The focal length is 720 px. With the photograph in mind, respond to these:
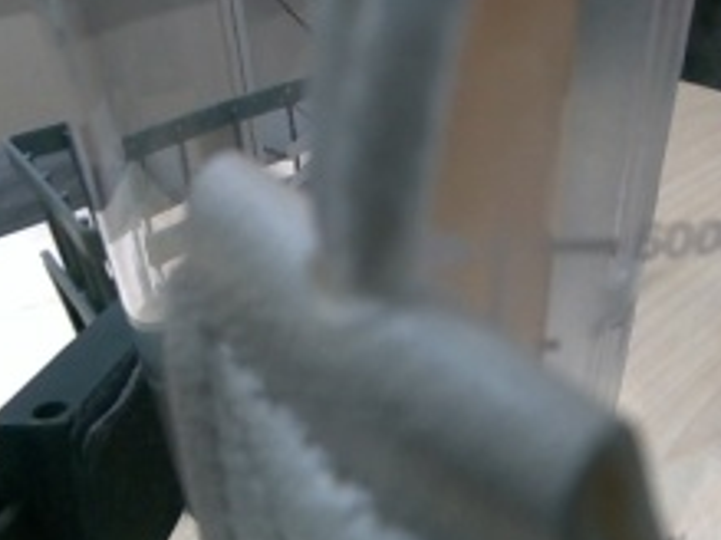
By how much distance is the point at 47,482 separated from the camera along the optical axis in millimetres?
68

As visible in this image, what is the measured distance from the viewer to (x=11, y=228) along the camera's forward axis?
192.1 cm

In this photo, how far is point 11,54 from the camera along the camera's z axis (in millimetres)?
1429

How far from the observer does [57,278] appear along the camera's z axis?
0.261 metres

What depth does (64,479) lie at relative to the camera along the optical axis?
0.068m

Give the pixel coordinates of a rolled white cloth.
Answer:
[380, 446]

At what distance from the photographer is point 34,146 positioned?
241mm

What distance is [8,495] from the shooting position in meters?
0.069

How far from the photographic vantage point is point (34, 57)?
4.760ft
